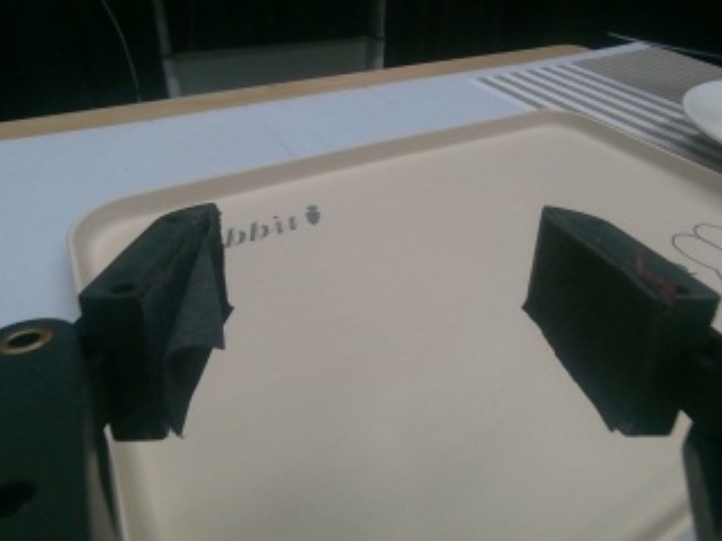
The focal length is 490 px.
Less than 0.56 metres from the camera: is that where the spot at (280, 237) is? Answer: yep
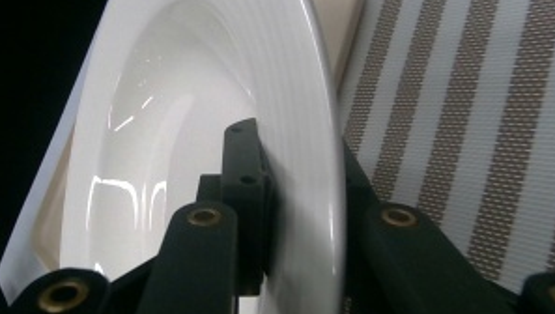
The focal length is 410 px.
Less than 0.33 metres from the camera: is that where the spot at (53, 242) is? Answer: nope
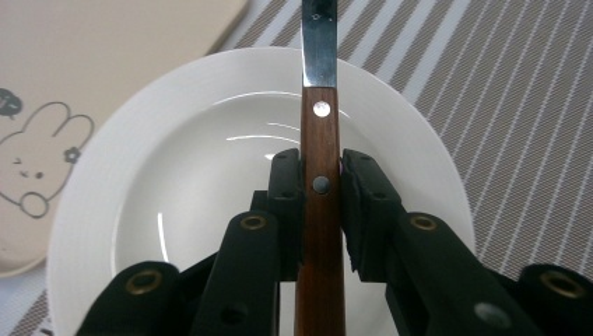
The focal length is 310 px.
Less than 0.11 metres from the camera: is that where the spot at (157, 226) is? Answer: nope
